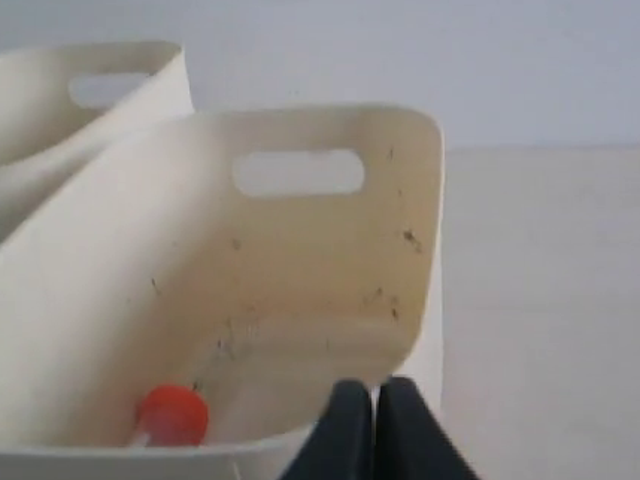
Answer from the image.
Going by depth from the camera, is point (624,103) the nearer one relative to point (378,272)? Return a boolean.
False
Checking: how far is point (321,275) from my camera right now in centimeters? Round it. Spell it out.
Forty-six centimetres
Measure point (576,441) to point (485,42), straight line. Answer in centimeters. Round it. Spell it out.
Thirty-seven centimetres
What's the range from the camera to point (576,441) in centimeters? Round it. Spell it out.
Thirty-six centimetres
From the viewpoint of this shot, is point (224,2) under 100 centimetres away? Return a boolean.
True
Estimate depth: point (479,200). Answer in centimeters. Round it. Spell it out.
Fifty-nine centimetres
